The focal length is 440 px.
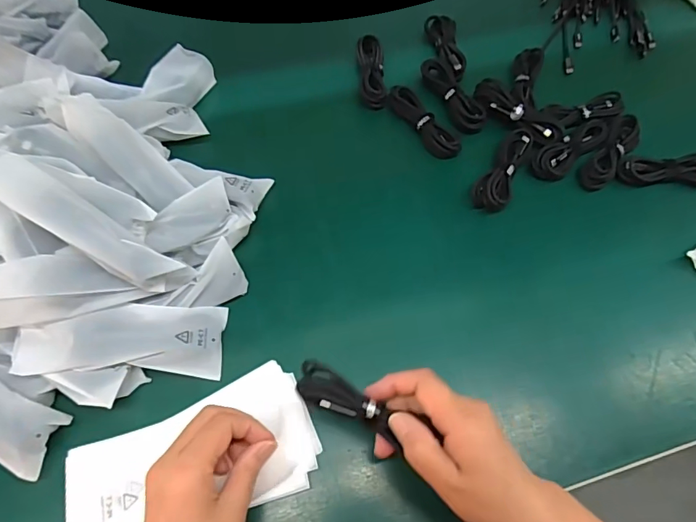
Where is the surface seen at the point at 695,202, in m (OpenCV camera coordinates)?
(0.392, -0.066, 0.500)

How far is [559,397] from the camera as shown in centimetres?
38.4

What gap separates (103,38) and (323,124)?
0.963 feet

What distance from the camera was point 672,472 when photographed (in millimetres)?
1052

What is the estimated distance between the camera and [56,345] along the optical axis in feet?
1.13

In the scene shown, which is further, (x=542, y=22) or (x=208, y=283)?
(x=542, y=22)

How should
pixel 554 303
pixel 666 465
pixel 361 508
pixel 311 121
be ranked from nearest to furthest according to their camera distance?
pixel 361 508 → pixel 554 303 → pixel 311 121 → pixel 666 465

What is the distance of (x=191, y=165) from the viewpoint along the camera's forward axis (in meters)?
0.45

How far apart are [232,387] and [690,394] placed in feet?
1.29

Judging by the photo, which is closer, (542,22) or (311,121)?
(311,121)

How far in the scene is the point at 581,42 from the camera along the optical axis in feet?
1.95

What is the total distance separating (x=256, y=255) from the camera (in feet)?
1.42

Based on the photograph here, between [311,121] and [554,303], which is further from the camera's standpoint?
[311,121]

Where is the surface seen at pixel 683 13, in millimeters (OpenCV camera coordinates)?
(494, -365, 652)

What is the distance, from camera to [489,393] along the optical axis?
0.38m

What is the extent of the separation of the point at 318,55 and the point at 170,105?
0.30m

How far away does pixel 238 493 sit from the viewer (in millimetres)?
292

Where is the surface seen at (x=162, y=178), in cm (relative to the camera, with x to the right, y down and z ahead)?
(-17.3, -7.7, 41.3)

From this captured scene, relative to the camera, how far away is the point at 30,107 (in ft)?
1.32

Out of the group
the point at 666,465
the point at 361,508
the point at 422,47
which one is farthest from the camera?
the point at 666,465

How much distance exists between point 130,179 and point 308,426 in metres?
0.27

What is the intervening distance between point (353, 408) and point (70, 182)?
287mm

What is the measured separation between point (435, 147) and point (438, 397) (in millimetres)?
301
